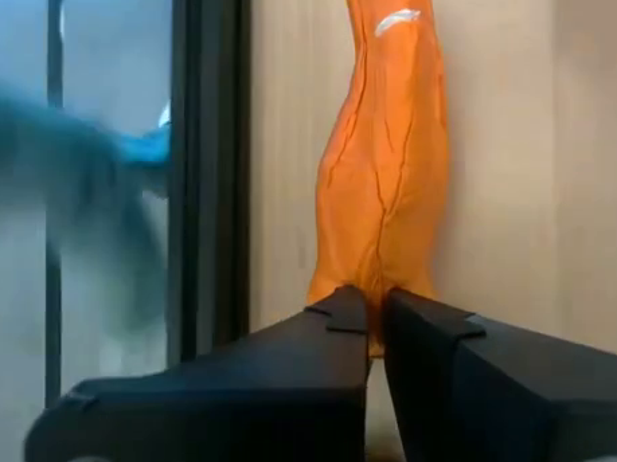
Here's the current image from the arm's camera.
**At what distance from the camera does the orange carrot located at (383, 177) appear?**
10.5 cm.

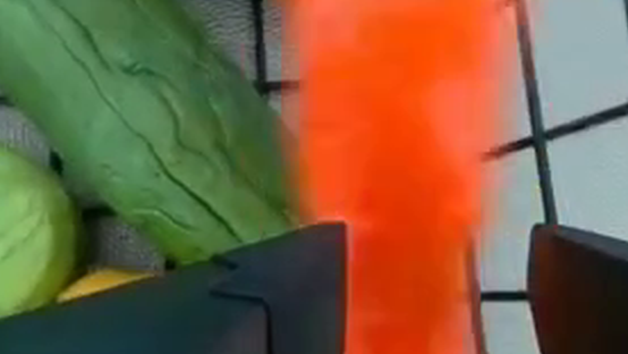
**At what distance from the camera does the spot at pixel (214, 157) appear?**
15.3 cm.

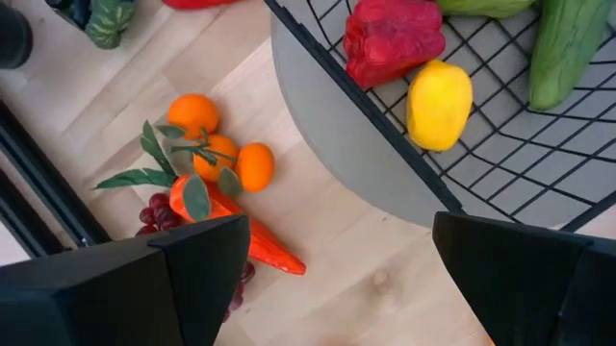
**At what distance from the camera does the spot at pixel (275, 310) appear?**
31.9 cm.

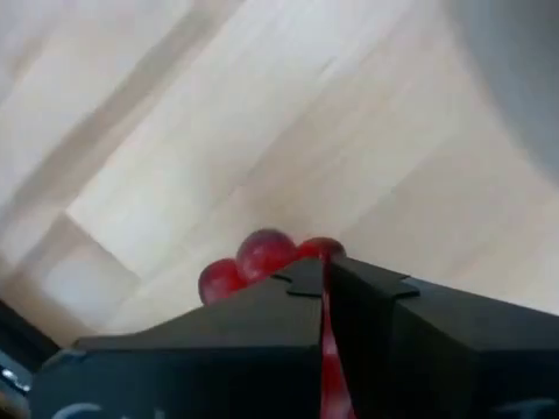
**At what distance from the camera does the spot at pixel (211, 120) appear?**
15.3 cm.

